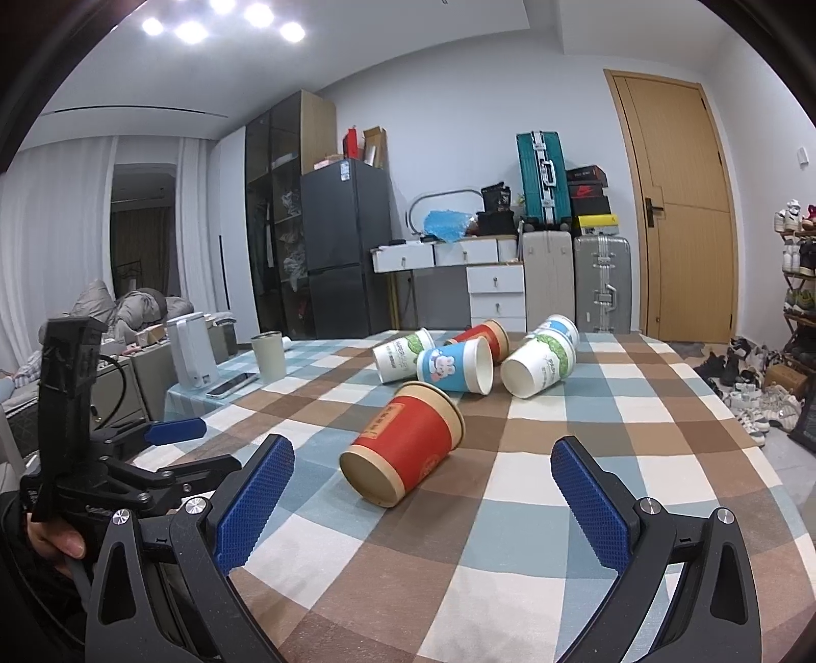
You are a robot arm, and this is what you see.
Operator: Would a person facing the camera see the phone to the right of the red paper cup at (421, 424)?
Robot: yes
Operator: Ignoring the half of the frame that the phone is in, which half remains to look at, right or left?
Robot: right
